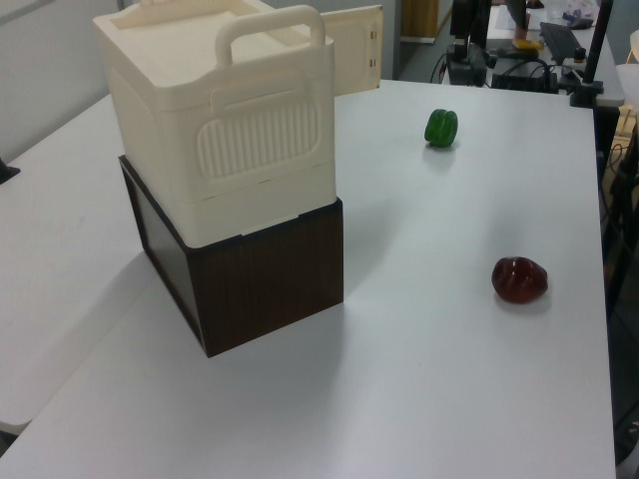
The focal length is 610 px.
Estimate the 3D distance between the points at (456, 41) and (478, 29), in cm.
10.0
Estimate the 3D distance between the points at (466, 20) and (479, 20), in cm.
11.6
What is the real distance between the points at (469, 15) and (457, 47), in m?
0.056
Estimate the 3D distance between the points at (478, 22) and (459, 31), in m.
0.117
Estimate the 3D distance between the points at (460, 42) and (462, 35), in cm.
3.1
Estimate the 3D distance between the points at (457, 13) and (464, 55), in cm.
7.8
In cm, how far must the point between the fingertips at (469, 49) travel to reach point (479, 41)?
4.3
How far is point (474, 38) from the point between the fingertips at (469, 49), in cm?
4.4
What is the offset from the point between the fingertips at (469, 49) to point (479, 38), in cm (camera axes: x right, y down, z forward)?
2.5, -2.8, 2.4
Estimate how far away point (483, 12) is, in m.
1.102
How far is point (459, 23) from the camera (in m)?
1.062
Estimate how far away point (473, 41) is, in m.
1.154
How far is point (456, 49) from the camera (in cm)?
107.5
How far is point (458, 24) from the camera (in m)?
1.060
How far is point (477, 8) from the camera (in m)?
1.050
